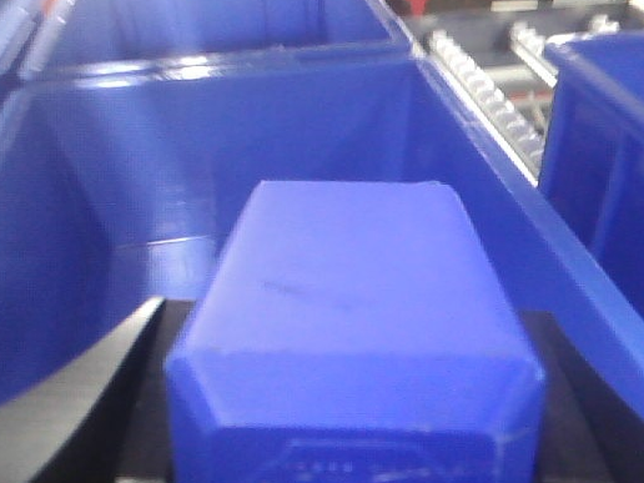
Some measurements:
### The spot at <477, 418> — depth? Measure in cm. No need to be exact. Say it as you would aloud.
Seven centimetres.

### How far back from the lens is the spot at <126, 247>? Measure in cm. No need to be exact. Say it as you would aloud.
Fifty-eight centimetres.

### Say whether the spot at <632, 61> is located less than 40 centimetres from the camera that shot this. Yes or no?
No.

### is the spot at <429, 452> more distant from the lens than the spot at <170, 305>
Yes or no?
No.

